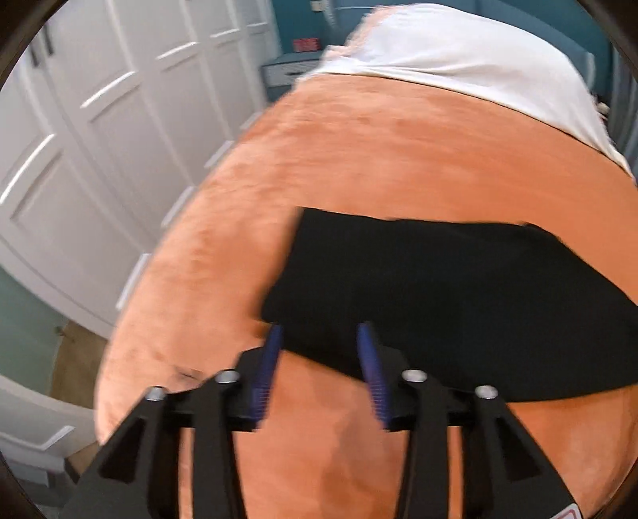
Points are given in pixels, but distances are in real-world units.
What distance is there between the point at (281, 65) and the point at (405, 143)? 1.483 m
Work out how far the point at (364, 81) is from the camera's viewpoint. 0.670 m
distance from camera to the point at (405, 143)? 0.419 m
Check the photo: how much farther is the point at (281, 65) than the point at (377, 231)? 0.964 m
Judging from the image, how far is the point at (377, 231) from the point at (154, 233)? 1.024 m
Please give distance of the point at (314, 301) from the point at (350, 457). 0.159 m
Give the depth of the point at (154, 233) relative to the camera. 0.901 m
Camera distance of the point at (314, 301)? 0.246 m
